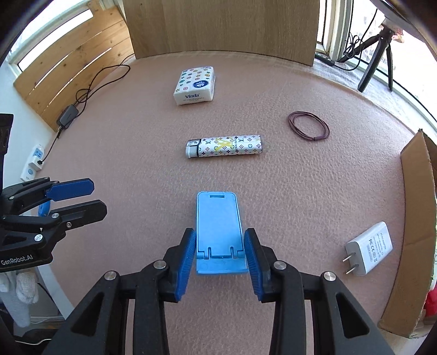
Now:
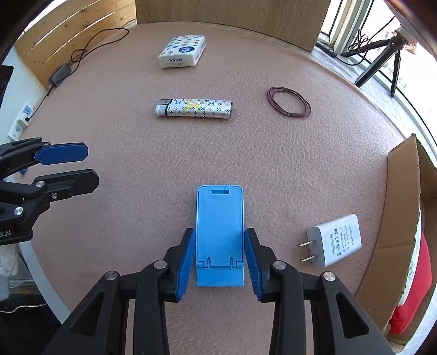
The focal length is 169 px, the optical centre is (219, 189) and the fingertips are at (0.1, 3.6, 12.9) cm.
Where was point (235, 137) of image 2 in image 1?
[270, 171]
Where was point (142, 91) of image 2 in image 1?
[164, 132]
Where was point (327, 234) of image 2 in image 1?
[364, 246]
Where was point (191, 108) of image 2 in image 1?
[223, 147]
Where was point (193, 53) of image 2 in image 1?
[208, 87]
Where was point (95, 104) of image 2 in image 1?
[114, 147]
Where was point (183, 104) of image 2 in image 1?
[214, 144]
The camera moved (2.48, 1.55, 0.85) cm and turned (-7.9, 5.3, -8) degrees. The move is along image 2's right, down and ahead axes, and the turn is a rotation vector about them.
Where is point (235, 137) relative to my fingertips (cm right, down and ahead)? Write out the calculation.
Match in image 1: (270, 171)
Lens distortion: small
With the camera's turn undone = (270, 171) rotated by (7.9, -5.3, 8) degrees = (258, 154)
Shift in x = 258 - 235 = 23 px
Pixels from centre = 258 - 219 = 39 px
Depth = (focal length * move right - pixels from centre * move ahead) / shift = (169 * 2.48 - 39 * 0.85) / 23 = (419.12 - 33.15) / 23 = 385.97 / 23 = 16.8 cm
Right of the camera: about 1.7 cm
Down from the camera: about -5.4 cm
Offset = (right, down, depth) - fingertips = (1.7, -5.4, 16.8) - (0.1, 3.6, 12.9) = (1.6, -9.0, 3.9) cm
If I closed now, would that point be between the fingertips? no
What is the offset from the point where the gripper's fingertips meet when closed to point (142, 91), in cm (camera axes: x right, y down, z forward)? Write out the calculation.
Match in image 1: (164, 132)
Lens distortion: too large to triangulate
Depth: about 18.3 cm
Right of the camera: about -10.4 cm
Down from the camera: about -13.3 cm
Offset = (right, down, depth) - fingertips = (-10.4, -13.3, 18.3) - (0.1, 3.6, 12.9) = (-10.5, -16.9, 5.4) cm
If I closed now, would that point be between the fingertips? no
